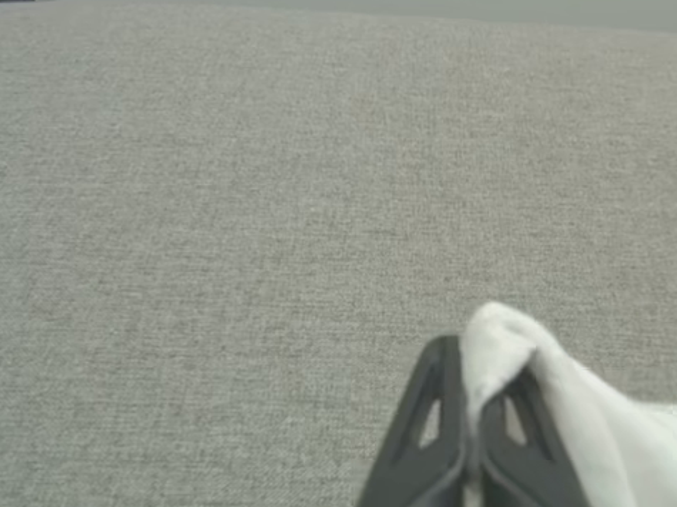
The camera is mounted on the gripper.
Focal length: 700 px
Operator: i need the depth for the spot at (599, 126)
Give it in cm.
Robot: 27.9
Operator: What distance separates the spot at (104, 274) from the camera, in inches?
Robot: 9.0
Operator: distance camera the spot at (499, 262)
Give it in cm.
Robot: 22.1
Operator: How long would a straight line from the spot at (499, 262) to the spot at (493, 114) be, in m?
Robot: 0.091
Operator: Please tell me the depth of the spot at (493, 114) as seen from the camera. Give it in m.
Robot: 0.287
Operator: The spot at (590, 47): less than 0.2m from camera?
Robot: No
